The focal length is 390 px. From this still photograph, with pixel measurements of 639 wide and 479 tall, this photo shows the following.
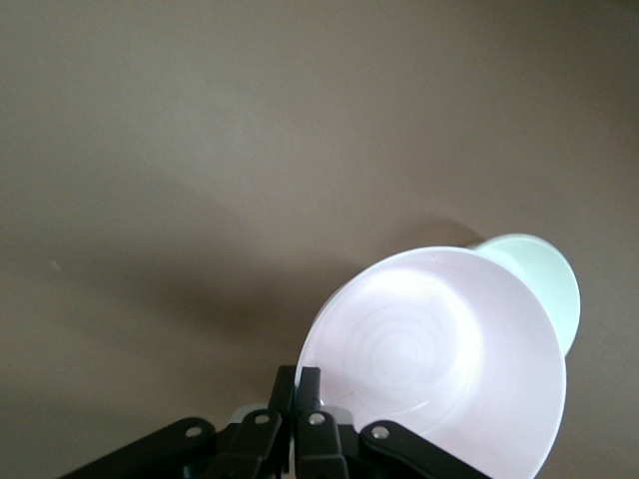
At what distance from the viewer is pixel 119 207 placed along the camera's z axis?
0.861 feet

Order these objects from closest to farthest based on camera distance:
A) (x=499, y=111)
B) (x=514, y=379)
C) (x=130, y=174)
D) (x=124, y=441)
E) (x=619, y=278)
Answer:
(x=514, y=379), (x=130, y=174), (x=124, y=441), (x=499, y=111), (x=619, y=278)

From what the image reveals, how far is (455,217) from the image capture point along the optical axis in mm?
313

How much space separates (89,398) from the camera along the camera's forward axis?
0.27 metres

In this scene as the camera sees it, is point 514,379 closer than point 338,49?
Yes

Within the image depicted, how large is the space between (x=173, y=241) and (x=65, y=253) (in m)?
0.07

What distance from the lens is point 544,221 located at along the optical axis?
0.33 meters

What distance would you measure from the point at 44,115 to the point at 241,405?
0.24 m

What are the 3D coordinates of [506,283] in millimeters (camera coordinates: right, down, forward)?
(80, 18, 168)

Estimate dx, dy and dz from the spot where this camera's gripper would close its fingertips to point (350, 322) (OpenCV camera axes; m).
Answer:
(0.024, -0.023, 0.028)

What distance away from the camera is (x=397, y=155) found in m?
0.30

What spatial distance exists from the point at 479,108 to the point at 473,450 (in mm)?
246

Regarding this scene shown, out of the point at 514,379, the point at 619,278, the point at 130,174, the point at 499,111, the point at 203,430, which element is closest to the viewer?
the point at 203,430

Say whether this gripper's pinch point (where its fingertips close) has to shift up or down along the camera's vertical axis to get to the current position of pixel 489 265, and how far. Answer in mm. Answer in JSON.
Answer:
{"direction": "up", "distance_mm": 53}

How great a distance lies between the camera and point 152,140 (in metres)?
0.26

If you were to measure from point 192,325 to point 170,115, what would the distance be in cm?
14.9

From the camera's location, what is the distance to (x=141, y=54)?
25.4 cm

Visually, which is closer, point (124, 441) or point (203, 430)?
point (203, 430)

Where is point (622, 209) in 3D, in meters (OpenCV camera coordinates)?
(0.268, -0.031, 0.343)

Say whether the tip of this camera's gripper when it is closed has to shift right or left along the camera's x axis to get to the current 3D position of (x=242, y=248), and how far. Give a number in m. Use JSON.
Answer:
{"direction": "left", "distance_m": 0.049}

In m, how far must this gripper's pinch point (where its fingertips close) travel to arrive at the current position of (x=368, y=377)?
0.05

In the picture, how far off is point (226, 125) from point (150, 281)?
123 millimetres

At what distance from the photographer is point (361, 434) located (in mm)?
109

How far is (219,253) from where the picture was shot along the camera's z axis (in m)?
0.28

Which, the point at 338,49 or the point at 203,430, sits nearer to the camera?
the point at 203,430

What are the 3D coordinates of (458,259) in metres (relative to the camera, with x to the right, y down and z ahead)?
(0.060, 0.007, 0.169)

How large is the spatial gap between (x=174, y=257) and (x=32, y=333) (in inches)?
4.19
